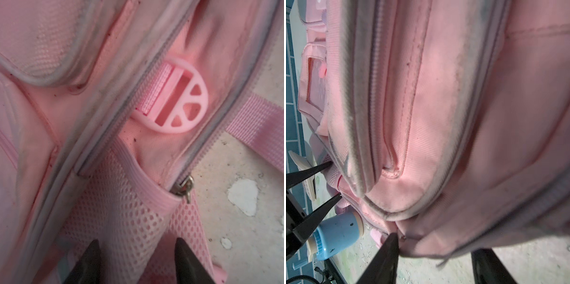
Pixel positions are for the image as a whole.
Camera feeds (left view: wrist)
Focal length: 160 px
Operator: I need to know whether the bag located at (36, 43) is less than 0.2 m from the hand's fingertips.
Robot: Yep.
